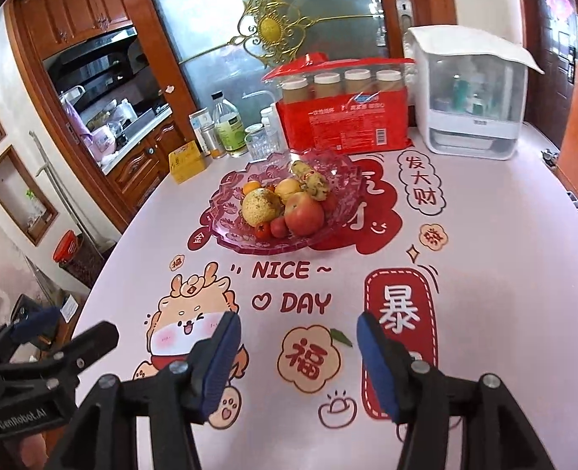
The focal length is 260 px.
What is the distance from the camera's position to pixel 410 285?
12.37 inches

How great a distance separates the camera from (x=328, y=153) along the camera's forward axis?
461mm

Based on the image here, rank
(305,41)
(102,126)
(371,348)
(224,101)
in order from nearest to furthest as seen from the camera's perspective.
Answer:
1. (371,348)
2. (305,41)
3. (224,101)
4. (102,126)

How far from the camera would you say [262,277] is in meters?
0.389

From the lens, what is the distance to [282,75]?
17.96 inches

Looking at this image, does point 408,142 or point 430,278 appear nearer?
point 430,278

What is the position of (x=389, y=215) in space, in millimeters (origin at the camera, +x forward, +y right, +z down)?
(407, 167, -34)

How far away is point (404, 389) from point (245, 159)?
0.675 m

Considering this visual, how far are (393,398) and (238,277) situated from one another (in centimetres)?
35.6

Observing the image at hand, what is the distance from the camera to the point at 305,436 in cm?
22.0

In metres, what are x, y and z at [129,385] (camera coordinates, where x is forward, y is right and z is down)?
(0.067, -0.058, 0.052)

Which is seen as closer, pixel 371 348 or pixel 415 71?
pixel 371 348

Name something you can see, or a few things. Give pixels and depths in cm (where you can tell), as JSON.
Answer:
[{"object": "red apple", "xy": [304, 214], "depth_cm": 38.3}, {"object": "rough yellow-green pear", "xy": [261, 207], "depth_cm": 41.5}, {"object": "small green leaf", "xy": [340, 335], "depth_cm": 29.6}, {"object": "pink glass fruit plate", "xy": [230, 234]}, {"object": "yellow fruit", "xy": [288, 190], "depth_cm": 44.5}, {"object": "spotted banana", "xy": [314, 179], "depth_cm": 38.7}]

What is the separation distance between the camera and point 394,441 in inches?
7.48

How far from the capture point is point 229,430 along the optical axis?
240 millimetres

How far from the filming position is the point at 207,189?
61.5 cm

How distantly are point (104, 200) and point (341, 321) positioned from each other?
135.6 centimetres

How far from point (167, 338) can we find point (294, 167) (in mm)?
362
